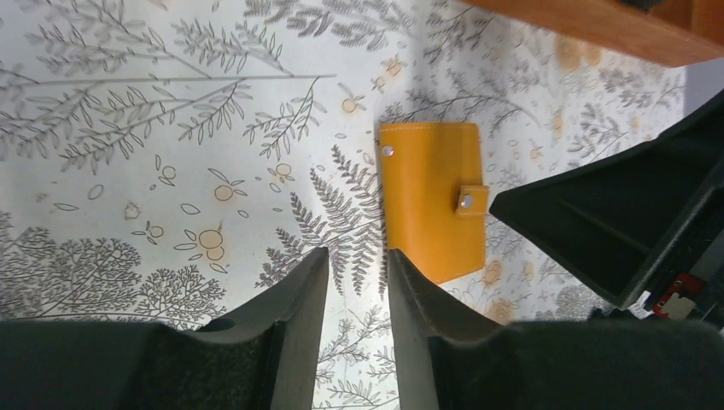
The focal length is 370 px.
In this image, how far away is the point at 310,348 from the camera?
9.8 centimetres

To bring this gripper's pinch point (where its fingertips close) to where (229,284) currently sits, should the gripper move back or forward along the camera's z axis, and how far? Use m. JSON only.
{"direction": "forward", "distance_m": 0.041}

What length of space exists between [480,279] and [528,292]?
0.063 metres

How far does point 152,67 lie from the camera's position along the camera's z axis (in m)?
0.167

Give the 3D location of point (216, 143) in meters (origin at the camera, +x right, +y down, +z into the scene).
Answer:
(-0.074, -0.032, 0.183)

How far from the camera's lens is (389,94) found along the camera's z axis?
232 millimetres

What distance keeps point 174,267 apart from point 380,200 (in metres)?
0.122

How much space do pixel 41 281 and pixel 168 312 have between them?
5.1cm

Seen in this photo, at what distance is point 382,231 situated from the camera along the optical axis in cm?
23.6

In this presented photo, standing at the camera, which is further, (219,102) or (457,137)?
(457,137)

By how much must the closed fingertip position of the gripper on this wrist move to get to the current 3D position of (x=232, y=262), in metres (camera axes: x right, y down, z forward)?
(-0.066, 0.009, 0.041)

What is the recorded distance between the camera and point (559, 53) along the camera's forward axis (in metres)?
0.317

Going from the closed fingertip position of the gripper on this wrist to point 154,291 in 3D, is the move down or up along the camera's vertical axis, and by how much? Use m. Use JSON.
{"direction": "down", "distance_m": 0.021}

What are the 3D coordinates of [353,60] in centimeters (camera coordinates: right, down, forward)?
(-0.6, -8.9, 21.8)

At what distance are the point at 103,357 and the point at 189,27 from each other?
0.603 ft

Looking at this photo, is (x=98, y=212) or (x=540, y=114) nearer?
(x=98, y=212)

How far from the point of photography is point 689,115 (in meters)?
0.128

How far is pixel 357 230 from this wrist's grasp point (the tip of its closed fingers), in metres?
0.078

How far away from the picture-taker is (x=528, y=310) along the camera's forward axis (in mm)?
316

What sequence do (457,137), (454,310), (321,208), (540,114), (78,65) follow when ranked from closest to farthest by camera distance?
(454,310) → (78,65) → (321,208) → (457,137) → (540,114)

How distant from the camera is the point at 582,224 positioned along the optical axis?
16.0 cm

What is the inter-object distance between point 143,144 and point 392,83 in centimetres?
14.5

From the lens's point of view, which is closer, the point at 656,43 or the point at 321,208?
the point at 321,208

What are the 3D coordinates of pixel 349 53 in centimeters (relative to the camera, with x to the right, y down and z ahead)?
(-0.8, -9.2, 21.7)

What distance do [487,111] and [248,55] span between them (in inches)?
6.95

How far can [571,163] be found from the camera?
33.6 cm

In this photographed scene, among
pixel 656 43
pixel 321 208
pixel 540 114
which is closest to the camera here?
pixel 321 208
